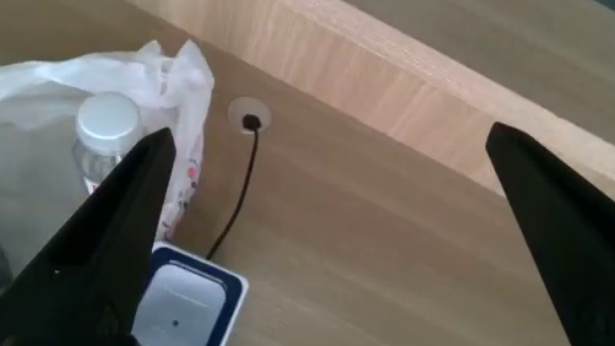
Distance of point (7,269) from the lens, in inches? 13.4 in.
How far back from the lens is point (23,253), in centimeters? 36.4 cm.
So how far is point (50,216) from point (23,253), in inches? 1.6 in.
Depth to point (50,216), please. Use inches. 15.2 in.
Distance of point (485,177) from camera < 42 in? Yes.
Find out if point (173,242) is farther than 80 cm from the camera No.
